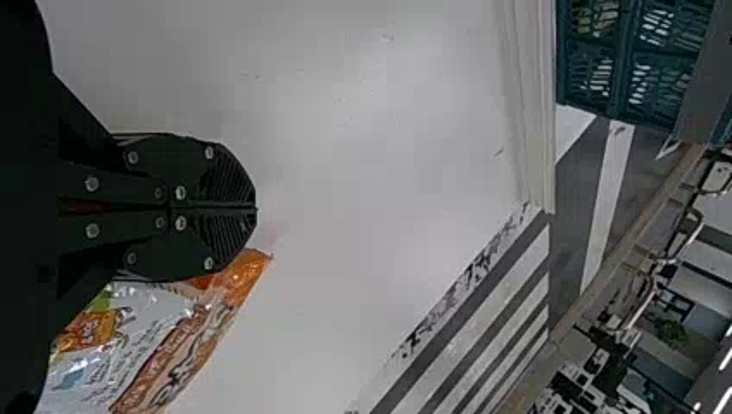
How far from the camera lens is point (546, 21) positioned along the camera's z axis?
29.3 centimetres

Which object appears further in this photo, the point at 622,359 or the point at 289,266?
the point at 622,359

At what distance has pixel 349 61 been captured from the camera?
23.7cm

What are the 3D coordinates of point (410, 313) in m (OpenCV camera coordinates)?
(0.046, 0.130, 0.450)

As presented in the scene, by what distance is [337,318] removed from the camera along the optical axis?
35.6 centimetres

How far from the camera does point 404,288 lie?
415 mm

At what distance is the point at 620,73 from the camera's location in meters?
0.358

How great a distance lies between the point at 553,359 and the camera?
244.70 inches

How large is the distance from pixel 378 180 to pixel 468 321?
9.384 feet

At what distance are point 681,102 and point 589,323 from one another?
6.777 metres

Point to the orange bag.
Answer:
(185, 337)

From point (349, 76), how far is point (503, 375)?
530.8 cm

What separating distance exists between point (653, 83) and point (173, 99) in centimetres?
40.8

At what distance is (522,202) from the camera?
51.5cm

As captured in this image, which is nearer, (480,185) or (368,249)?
(368,249)

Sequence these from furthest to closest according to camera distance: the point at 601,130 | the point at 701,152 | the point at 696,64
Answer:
the point at 701,152 → the point at 601,130 → the point at 696,64

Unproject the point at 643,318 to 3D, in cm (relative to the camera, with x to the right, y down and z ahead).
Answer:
(877.0, 366.0, 1201.7)

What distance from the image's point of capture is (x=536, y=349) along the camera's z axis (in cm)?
536.2
